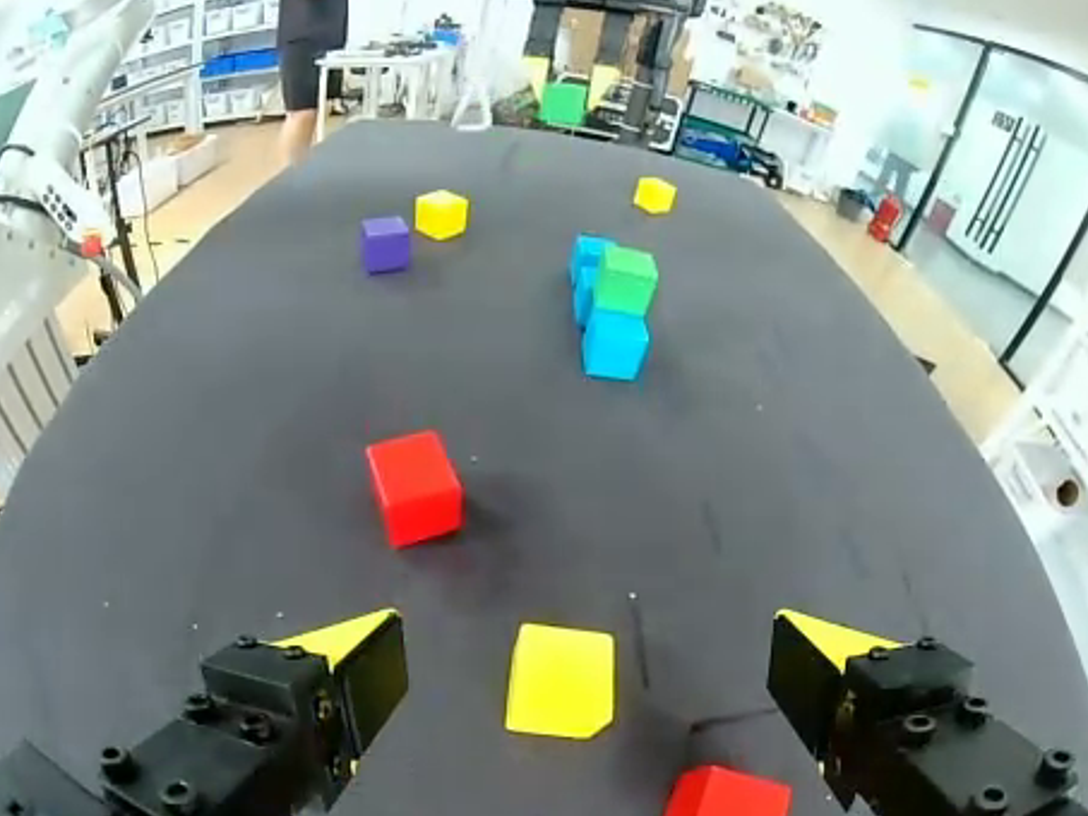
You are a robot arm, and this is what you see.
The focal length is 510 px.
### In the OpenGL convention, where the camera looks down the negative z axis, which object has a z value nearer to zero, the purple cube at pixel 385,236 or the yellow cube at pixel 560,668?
the yellow cube

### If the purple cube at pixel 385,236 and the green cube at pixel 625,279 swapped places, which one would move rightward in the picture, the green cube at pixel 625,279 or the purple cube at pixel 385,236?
the purple cube

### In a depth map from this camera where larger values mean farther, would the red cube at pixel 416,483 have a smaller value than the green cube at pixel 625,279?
yes

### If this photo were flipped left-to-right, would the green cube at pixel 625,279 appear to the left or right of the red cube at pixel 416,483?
left

